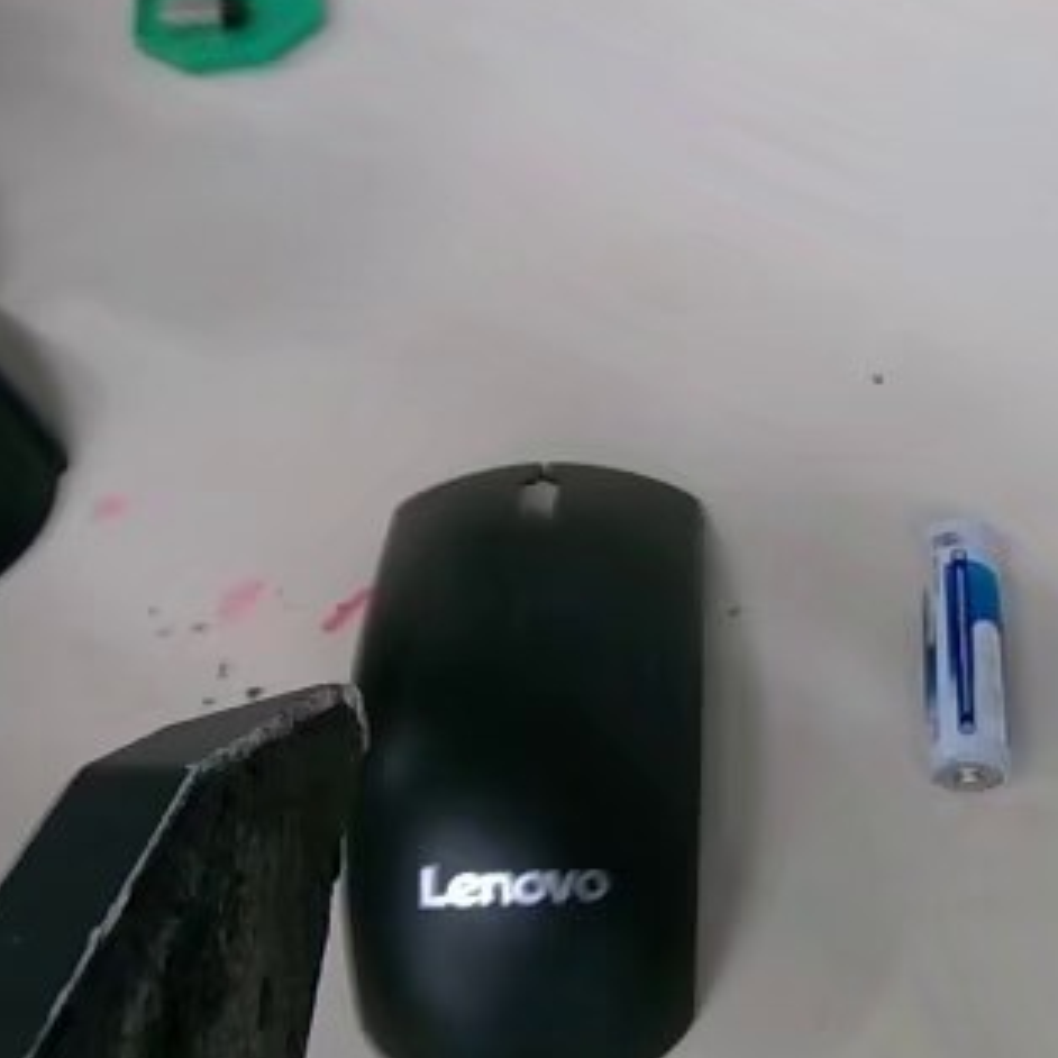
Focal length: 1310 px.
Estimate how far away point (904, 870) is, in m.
0.207
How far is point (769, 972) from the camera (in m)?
0.199
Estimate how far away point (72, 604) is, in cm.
23.6
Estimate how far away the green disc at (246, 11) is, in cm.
33.3
